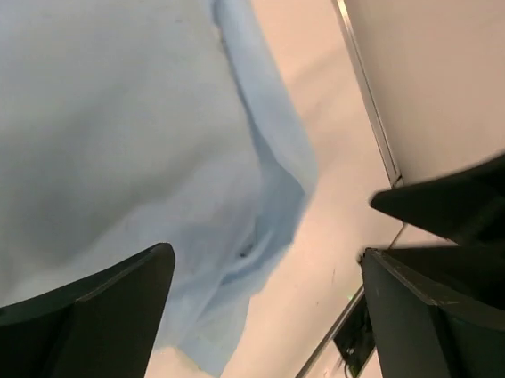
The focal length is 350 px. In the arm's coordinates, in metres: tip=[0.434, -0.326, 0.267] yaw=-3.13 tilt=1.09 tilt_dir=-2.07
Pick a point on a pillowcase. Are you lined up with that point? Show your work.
Pillowcase: at (128, 132)
Spot straight below the gripper: (105, 232)
Error right in the picture ≈ 0.019 m
Error up in the picture ≈ 0.094 m
Picture right, in the arm's axes = (cos(yaw), sin(yaw)) = (cos(-3.13), sin(-3.13)) = (-1.000, -0.012)
Picture up, in the arm's axes = (-sin(yaw), cos(yaw)) = (0.012, -1.000)
Move = error right · picture right + error up · picture up = 0.019 · (-1.000, -0.012) + 0.094 · (0.012, -1.000) = (-0.018, -0.094) m
Target = tip + move = (0.434, -0.326) + (-0.018, -0.094) = (0.416, -0.420) m
Length of the move = √((-0.018)² + (-0.094)²) = 0.096 m
Lined up (within 0.02 m)? 0.096 ≥ 0.02, so no
